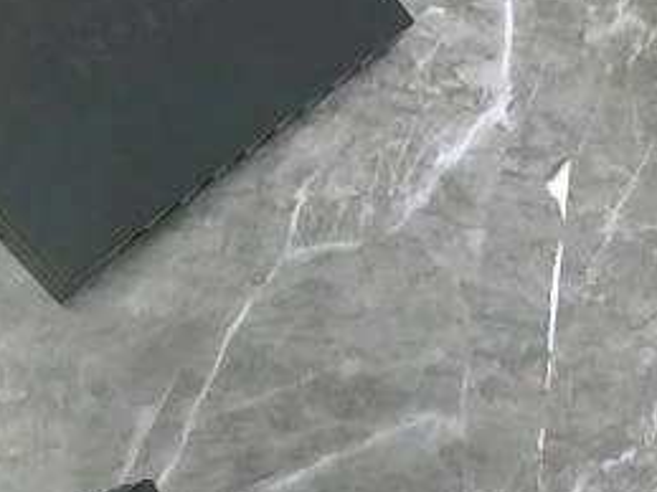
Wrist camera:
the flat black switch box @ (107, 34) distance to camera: 0.330 m
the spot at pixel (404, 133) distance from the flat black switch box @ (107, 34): 0.114 m
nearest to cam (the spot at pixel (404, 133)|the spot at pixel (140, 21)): The spot at pixel (140, 21)
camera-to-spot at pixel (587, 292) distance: 0.397 m
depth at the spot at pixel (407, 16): 0.373 m
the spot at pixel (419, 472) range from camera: 0.349 m
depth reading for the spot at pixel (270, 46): 0.349 m
